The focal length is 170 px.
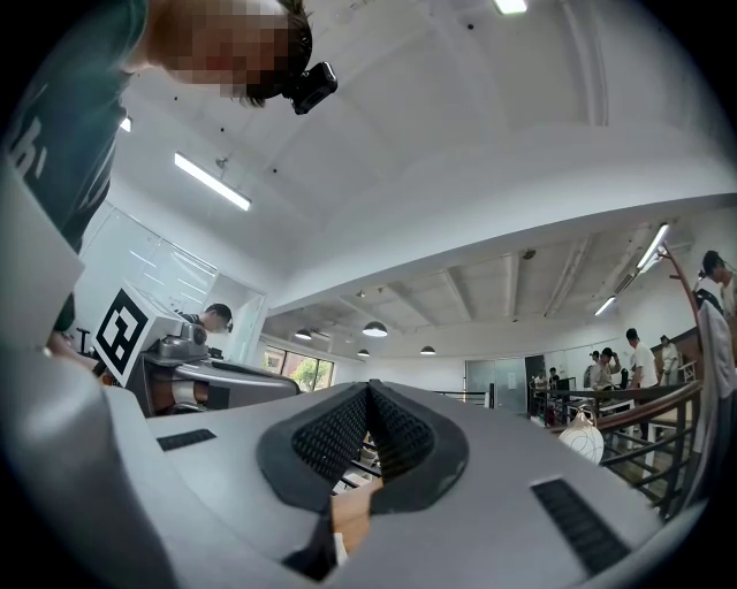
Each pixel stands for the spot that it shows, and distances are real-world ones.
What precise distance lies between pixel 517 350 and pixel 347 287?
21.317 feet

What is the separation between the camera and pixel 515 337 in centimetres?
503.1

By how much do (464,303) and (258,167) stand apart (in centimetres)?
596.5

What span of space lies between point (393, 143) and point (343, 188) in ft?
3.332

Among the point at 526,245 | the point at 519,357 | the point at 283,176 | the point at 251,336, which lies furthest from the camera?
the point at 519,357

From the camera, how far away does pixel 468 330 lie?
6.045m

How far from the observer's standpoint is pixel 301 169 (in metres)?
2.241

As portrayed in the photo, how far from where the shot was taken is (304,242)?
341.6cm

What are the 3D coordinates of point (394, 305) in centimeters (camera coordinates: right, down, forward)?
(80.2, 35.5, 548.7)

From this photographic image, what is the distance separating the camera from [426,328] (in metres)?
6.994

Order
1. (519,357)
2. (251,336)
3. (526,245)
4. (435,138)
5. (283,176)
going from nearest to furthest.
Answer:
(526,245), (435,138), (283,176), (251,336), (519,357)

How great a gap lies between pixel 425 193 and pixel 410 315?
4746 mm

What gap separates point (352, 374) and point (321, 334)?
275.6cm

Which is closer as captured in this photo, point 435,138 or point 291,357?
point 435,138

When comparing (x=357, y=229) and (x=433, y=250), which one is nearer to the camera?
(x=433, y=250)

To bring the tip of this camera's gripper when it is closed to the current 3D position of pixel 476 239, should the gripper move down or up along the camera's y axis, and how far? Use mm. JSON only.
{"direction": "up", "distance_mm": 442}

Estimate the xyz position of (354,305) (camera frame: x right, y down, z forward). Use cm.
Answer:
(-47.1, 34.7, 538.1)

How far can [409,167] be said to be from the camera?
2.095m

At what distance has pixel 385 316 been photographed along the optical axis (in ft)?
20.573

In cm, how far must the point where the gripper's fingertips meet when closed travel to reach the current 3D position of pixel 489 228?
140.0

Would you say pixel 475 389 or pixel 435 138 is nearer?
pixel 435 138

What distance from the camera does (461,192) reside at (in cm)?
138.2

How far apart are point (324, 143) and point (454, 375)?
7388 mm

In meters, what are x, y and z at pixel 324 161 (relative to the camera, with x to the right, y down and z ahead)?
(-0.654, -1.931, 2.126)

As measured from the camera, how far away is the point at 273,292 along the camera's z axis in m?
3.120

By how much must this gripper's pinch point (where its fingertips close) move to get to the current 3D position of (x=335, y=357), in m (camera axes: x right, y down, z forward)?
(-1.383, 2.559, 6.801)

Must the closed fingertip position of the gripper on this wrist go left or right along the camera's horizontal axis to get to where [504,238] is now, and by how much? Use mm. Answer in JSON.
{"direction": "right", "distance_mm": 941}
